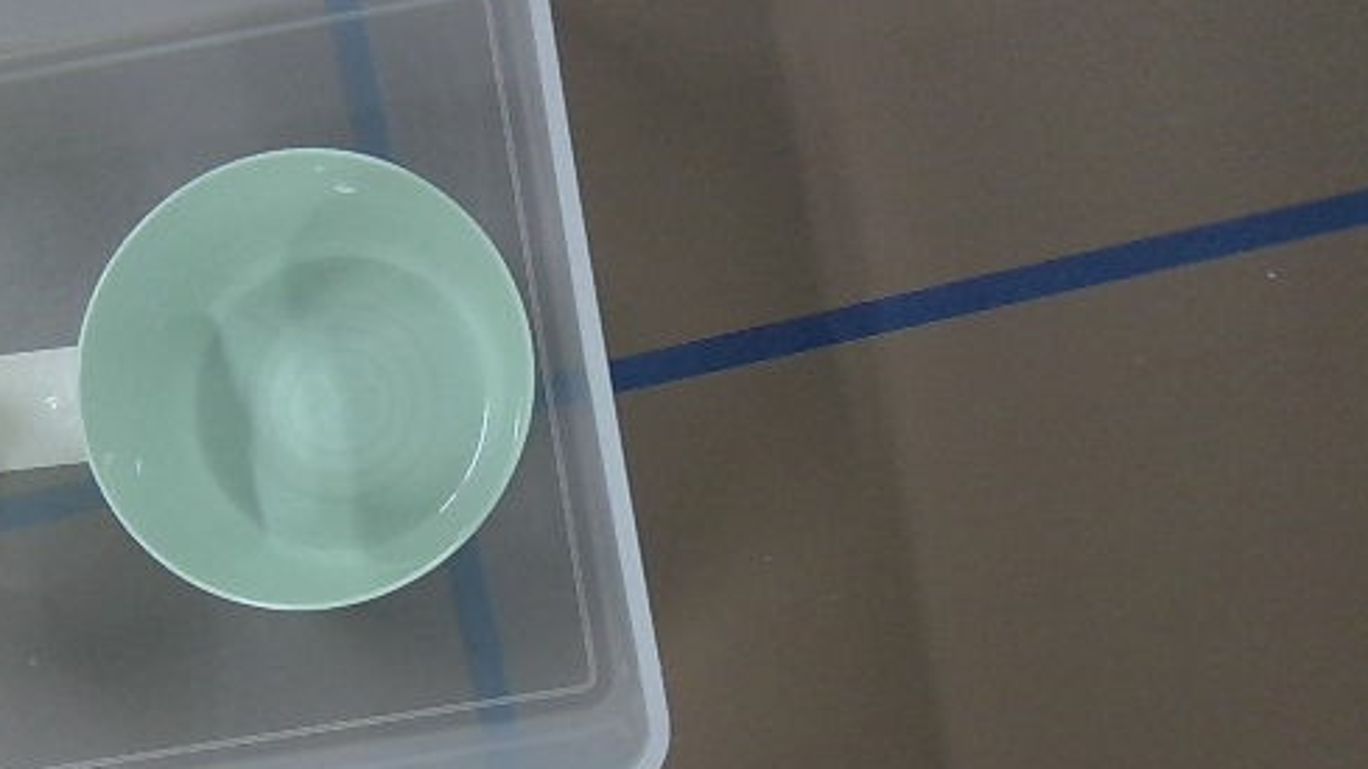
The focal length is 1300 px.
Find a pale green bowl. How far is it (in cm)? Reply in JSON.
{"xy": [309, 362], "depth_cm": 38.0}
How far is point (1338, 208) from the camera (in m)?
0.369
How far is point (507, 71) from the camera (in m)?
0.384
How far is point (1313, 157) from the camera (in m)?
0.370
